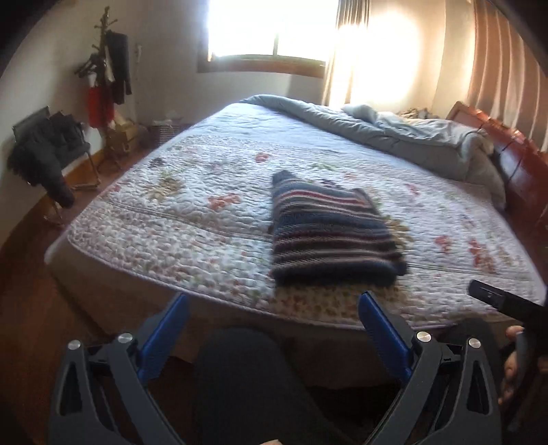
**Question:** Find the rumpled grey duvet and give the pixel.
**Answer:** x=394, y=134

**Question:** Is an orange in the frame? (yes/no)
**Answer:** No.

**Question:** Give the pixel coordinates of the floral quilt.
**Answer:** x=192, y=219

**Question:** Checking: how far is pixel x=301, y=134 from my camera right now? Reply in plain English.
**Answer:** About 1082 mm.

